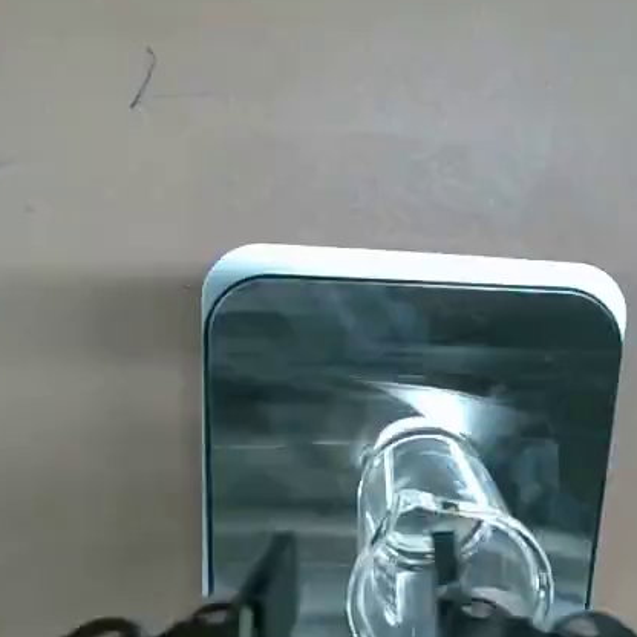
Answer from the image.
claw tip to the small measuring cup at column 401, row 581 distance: 1.1 centimetres
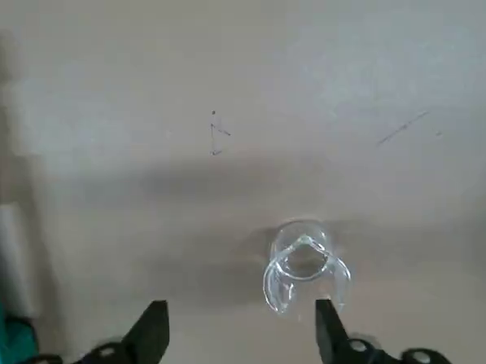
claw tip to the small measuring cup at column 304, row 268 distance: 9.3 centimetres
